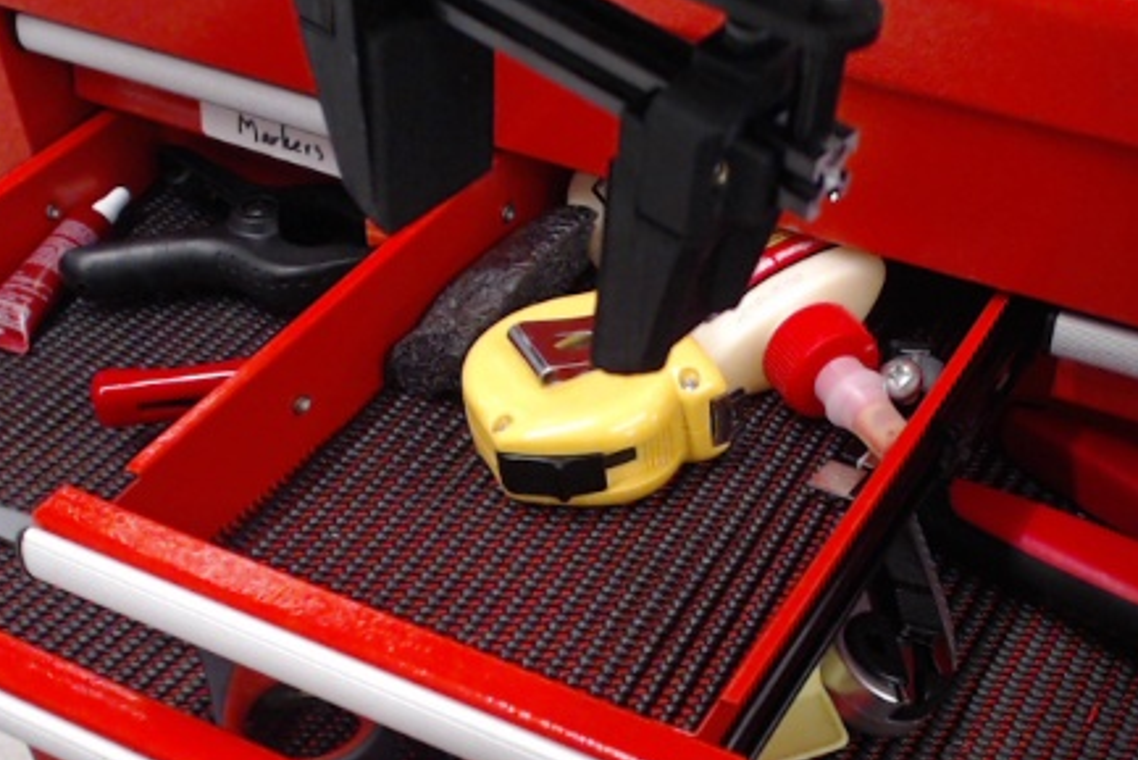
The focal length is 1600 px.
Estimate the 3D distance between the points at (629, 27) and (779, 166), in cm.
3.1
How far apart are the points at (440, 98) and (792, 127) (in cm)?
7.9
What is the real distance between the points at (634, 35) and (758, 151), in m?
0.025
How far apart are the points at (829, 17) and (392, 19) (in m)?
0.080
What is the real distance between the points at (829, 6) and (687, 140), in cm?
2.3
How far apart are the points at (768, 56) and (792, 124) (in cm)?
0.9
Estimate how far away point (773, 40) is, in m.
0.204
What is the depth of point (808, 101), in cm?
19.9
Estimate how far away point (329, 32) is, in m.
0.233
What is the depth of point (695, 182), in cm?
20.4
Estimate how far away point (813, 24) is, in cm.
18.7
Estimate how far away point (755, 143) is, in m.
0.205
